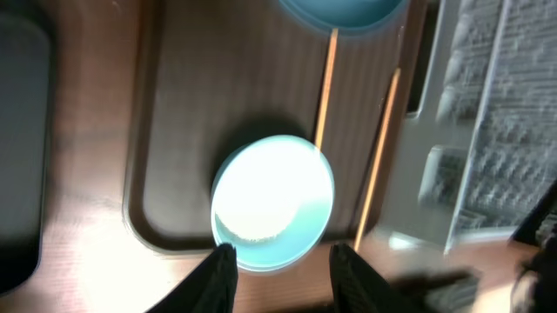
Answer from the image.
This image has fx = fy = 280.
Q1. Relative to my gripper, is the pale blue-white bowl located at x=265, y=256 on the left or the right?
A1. left

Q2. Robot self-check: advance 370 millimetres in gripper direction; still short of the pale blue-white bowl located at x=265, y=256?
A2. Nope.

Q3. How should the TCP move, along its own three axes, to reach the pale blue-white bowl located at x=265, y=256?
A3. 15 millimetres left; 151 millimetres down; 149 millimetres forward.

